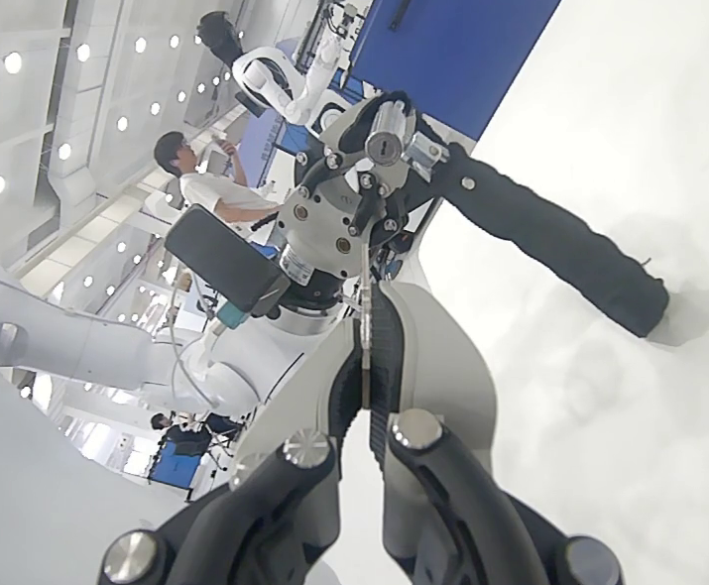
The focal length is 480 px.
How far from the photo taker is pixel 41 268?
17.401 ft

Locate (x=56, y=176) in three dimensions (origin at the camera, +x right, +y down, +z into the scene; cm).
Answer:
(-346.1, -135.5, 545.9)

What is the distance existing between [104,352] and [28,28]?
517.0cm

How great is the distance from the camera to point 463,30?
1188mm

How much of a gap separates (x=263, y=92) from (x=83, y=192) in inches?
181.89

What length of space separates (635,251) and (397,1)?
3.347 ft

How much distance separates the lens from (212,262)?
26.4 cm

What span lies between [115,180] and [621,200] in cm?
693.5

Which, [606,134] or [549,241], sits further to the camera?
[606,134]

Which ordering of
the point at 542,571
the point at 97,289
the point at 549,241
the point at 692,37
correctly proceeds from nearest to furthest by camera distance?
the point at 542,571 < the point at 549,241 < the point at 692,37 < the point at 97,289

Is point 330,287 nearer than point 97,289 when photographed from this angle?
Yes

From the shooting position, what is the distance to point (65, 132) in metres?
5.271

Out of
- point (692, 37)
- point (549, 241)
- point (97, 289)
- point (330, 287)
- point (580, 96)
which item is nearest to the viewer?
point (549, 241)

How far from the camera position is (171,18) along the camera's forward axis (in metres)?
6.068

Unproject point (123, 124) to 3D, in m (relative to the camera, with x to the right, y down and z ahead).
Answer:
(-3.006, -2.208, 6.227)

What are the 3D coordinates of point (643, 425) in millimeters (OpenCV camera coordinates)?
(187, 86, 309)

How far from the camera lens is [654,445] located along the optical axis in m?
0.295

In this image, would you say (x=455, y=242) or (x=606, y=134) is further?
(x=455, y=242)

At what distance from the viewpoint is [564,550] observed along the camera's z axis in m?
0.069

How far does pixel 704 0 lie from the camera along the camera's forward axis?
428 millimetres

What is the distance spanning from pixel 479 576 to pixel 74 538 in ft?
1.459

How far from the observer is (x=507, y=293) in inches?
20.25
